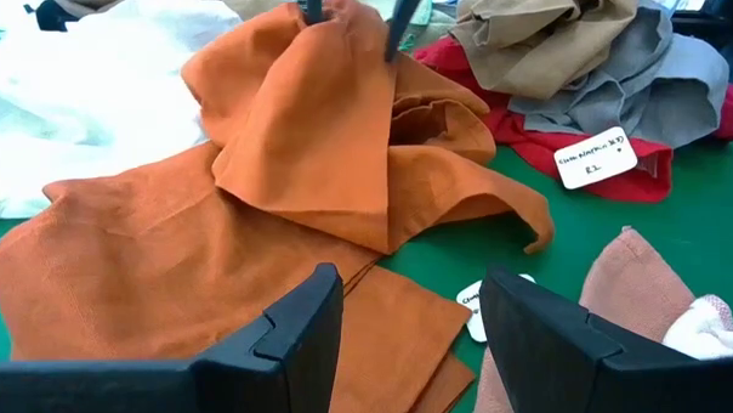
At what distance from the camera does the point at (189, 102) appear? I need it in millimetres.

367 millimetres or so.

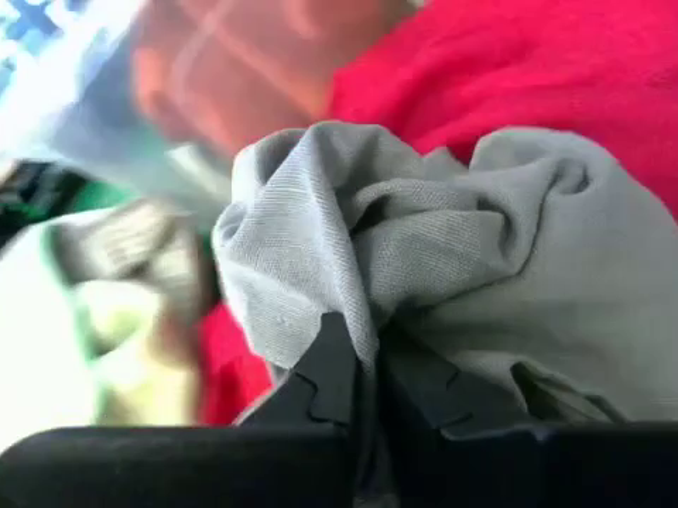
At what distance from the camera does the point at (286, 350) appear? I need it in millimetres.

104 millimetres or so.

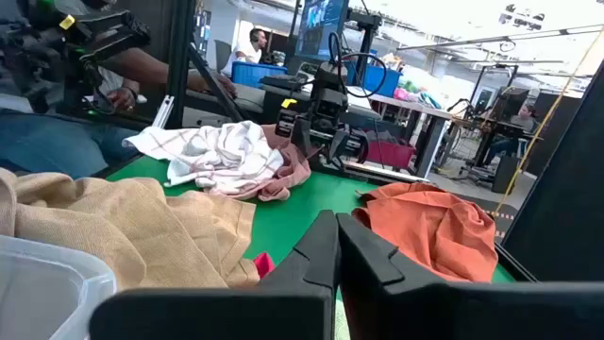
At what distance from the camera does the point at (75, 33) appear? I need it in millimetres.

643 millimetres or so.

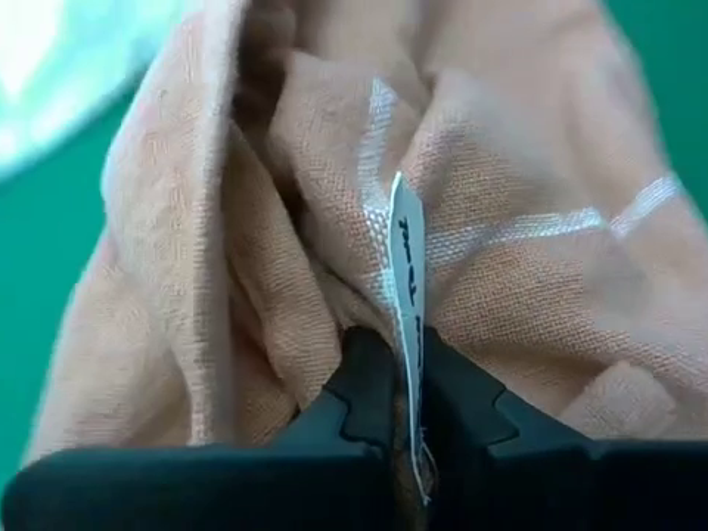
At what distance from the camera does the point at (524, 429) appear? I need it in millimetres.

62 millimetres or so.

